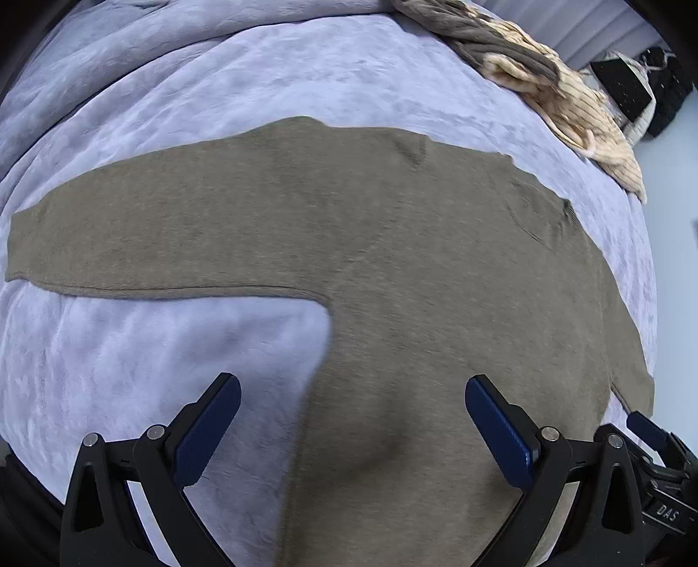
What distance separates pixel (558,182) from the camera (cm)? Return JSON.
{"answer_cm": 26.9}
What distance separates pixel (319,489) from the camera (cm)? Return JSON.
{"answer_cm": 15.7}
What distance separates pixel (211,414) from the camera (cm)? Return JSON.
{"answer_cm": 8.1}
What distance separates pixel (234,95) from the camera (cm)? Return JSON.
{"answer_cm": 20.1}
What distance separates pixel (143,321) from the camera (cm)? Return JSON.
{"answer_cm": 15.8}
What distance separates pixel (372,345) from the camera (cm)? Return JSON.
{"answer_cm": 18.6}
